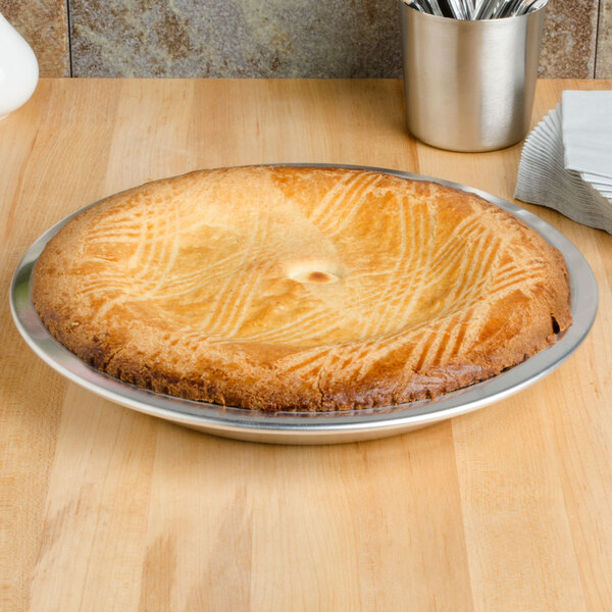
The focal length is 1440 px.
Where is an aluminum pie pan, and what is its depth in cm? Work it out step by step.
Position in the image: (316, 421)
Edge pixels: (43, 360), (585, 336)
Size in pixels = √((585 − 43)² + (360 − 336)²) = 543 px
Physical size ≈ 24.4 cm
Depth = focal length × physical size ÷ size in pixels = 1440 × 24.4 ÷ 543 = 64.7 cm
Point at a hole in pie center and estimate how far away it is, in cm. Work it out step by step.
Position in the image: (314, 274)
Edge pixels: (289, 272), (341, 275)
Size in pixels = √((341 − 289)² + (275 − 272)²) = 52 px
Physical size ≈ 2.7 cm
Depth = focal length × physical size ÷ size in pixels = 1440 × 2.7 ÷ 52 = 74.8 cm
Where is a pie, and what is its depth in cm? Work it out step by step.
Position in the image: (302, 289)
Edge pixels: (33, 285), (567, 293)
Size in pixels = √((567 − 33)² + (293 − 285)²) = 534 px
Physical size ≈ 26.5 cm
Depth = focal length × physical size ÷ size in pixels = 1440 × 26.5 ÷ 534 = 71.5 cm
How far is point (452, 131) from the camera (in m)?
0.940
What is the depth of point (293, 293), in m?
0.712
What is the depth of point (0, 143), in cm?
97.3
